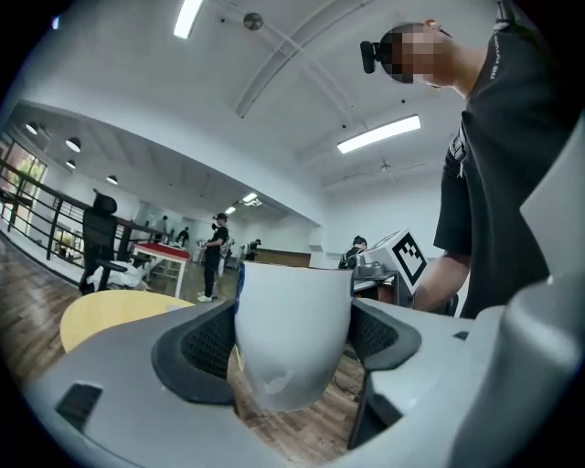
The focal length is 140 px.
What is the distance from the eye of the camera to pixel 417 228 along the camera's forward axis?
206.3 centimetres

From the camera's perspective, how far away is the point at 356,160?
104.22 inches

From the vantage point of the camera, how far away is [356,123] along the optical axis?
1875 millimetres

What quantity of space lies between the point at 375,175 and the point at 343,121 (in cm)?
136.0

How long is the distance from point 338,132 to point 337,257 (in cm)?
254.8

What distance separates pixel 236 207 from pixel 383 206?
190.04 inches

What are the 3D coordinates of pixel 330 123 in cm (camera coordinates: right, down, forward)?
(66.3, -197.5, 207.4)

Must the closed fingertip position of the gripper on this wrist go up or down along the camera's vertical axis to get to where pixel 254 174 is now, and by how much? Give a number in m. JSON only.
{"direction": "up", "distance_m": 1.096}

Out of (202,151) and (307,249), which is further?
(307,249)

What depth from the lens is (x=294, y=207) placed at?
284.3 cm

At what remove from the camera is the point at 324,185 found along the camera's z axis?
3.448 metres

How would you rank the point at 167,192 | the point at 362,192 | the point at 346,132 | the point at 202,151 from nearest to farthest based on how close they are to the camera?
the point at 202,151 < the point at 346,132 < the point at 362,192 < the point at 167,192

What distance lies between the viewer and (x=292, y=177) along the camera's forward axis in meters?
2.858

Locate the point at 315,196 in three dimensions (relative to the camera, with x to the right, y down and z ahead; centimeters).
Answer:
(53.8, -87.4, 329.5)

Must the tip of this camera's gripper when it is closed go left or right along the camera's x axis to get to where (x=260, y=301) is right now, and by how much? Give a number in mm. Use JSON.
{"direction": "left", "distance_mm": 24}

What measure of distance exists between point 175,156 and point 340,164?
316.9cm

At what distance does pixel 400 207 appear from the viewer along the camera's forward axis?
2357mm

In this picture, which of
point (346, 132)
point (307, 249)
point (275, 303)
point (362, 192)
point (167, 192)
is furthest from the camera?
point (167, 192)

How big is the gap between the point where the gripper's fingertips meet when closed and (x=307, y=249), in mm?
3639

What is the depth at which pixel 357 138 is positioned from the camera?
1.680 metres

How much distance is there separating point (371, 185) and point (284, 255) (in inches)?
122.57

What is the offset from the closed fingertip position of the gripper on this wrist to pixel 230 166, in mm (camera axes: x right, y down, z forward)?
(-1041, -1133, 1909)

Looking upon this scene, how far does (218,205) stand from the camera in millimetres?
5648

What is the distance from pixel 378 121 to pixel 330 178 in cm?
178.0

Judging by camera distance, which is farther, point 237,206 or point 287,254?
point 237,206

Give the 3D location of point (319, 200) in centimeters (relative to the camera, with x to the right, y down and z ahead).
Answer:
(64.2, -80.1, 336.8)

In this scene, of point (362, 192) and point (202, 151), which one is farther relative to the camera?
point (362, 192)
